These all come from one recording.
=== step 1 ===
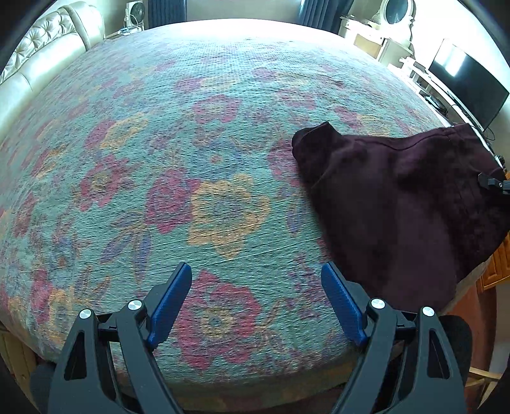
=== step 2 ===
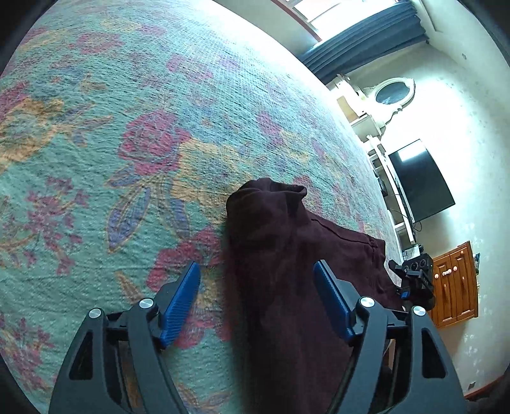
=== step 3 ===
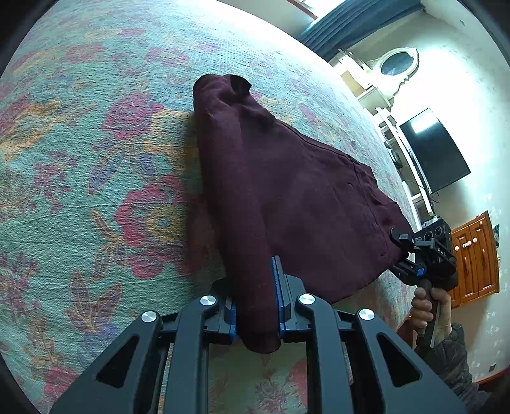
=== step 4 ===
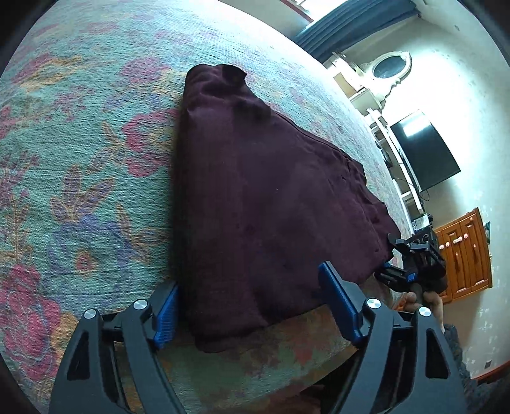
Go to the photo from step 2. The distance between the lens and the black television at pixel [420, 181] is 1375 mm.
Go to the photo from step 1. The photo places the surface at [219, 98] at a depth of 245 mm.
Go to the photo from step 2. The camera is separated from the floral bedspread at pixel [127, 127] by 94 mm.
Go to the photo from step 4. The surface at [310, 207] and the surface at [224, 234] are 96 mm apart.
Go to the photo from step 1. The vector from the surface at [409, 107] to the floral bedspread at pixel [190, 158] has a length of 603 mm.
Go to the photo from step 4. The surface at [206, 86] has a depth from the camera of 154 mm.
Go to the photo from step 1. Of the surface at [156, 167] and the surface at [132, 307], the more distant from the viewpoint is the surface at [156, 167].
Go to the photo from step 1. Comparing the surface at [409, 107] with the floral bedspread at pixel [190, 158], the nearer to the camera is the floral bedspread at pixel [190, 158].
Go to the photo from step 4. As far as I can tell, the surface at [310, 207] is 176 mm from the camera.
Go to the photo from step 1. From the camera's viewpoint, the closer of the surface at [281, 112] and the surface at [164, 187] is the surface at [164, 187].
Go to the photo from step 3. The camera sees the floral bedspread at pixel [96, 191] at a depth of 85 mm.
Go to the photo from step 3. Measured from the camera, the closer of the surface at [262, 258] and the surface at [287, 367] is the surface at [262, 258].
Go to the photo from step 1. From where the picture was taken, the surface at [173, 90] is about 254 mm away.
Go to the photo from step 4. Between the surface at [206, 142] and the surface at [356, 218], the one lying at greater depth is the surface at [356, 218].
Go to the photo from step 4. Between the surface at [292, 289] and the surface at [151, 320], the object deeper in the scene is the surface at [292, 289].
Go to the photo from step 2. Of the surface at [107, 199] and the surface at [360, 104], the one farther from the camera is the surface at [360, 104].
